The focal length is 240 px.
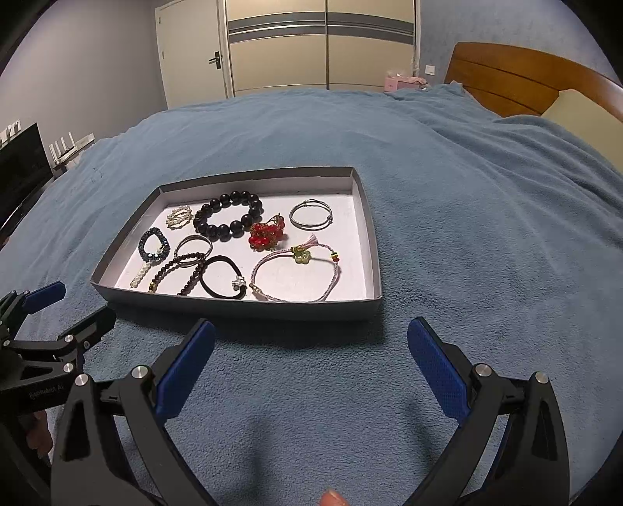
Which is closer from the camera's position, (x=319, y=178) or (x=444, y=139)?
(x=319, y=178)

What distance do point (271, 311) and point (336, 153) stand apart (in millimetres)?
331

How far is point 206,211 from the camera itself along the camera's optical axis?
28.8 cm

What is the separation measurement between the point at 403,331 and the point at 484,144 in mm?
563

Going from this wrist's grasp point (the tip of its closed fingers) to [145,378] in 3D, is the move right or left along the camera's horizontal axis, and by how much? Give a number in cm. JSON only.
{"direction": "left", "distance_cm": 5.5}

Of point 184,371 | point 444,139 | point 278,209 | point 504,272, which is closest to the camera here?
point 184,371

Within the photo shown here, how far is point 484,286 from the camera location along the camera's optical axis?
0.19 metres

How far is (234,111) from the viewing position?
814 mm

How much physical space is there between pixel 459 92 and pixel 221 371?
61.37 inches

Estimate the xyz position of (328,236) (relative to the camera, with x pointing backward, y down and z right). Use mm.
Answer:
(-253, -19, 23)

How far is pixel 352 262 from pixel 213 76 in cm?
309.3

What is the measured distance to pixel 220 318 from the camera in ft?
0.64

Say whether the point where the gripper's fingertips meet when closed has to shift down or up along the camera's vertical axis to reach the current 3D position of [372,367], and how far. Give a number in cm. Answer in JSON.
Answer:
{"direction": "down", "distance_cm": 4.8}

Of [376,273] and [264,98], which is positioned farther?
[264,98]

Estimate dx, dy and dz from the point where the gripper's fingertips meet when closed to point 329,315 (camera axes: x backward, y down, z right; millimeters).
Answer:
(-47, 9, 16)

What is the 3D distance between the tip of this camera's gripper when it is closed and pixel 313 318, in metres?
0.05

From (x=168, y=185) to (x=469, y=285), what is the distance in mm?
409

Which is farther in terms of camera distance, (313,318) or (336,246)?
(336,246)

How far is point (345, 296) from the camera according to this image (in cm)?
20.2

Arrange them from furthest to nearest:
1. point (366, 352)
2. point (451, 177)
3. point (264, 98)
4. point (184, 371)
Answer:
1. point (264, 98)
2. point (451, 177)
3. point (366, 352)
4. point (184, 371)

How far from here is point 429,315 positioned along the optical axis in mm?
184

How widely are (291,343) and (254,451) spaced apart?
0.09 meters

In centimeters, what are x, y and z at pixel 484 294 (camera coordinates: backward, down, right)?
(-18.8, 3.9, 17.6)

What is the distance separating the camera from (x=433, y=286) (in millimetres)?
202

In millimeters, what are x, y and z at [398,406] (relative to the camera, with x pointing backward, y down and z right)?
(-139, 110, 66)

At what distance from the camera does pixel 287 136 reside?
49.5cm

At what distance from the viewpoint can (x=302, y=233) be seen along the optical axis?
10.21 inches
